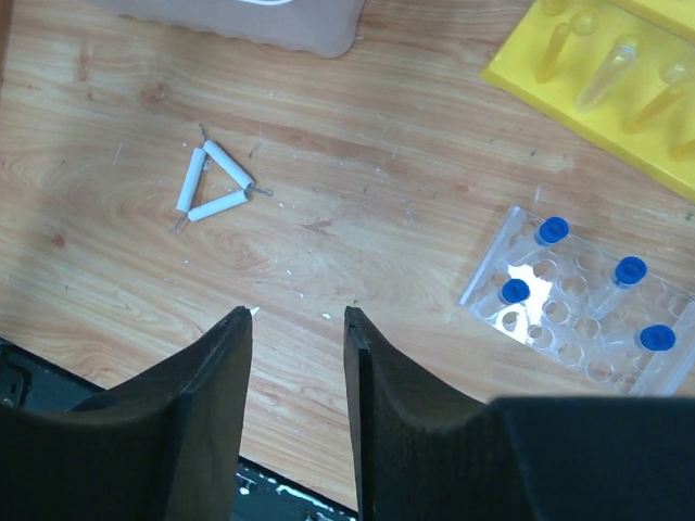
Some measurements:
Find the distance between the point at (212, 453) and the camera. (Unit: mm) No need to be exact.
around 90 mm

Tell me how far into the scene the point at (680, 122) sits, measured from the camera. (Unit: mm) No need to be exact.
around 302 mm

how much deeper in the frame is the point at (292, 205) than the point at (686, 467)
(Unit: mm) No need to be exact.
around 343 mm

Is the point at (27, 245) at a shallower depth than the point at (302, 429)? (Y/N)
N

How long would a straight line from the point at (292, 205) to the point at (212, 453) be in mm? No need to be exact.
around 297 mm

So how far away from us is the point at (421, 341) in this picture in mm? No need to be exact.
around 352 mm

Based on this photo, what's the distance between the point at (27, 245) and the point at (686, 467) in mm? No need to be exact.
around 531 mm

